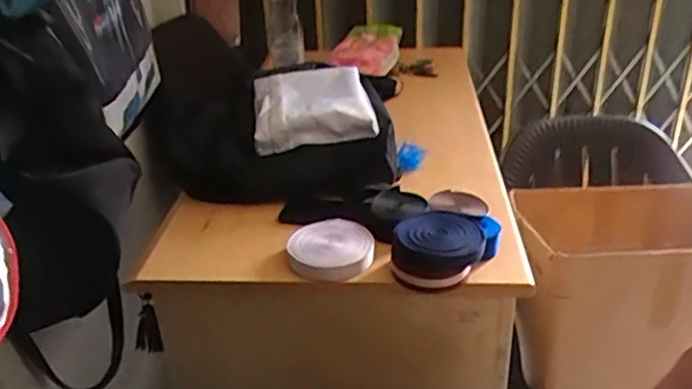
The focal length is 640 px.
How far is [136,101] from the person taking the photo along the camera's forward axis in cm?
124.1

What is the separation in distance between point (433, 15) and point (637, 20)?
679 mm

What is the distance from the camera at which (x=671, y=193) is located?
1.454 meters

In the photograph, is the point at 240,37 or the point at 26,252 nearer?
the point at 26,252

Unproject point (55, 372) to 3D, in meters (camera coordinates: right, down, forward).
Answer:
(-0.483, 0.296, 1.065)

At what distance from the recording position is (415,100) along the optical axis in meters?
1.654

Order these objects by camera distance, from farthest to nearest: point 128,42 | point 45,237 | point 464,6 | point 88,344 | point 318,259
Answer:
point 464,6 > point 128,42 > point 88,344 > point 318,259 > point 45,237

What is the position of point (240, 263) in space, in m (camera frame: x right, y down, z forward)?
(-0.167, 0.110, 1.018)

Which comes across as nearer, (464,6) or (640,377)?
(640,377)

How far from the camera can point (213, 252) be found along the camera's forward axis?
40.28 inches

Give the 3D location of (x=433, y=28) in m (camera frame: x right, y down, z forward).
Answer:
(0.281, -0.532, 2.049)

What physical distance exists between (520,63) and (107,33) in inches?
55.79

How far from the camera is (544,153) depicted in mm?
1585

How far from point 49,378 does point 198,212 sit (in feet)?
1.213

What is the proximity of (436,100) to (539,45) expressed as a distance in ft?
2.072

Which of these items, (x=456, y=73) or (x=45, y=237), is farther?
(x=456, y=73)

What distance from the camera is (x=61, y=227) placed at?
0.778 m

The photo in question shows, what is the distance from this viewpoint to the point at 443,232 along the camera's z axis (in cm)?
88.3

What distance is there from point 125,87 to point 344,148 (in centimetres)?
42.9

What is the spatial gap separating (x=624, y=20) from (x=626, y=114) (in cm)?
31.5

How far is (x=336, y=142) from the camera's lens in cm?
113.9

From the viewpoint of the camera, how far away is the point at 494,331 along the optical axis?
96.7 cm

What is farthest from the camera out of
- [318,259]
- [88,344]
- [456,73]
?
[456,73]
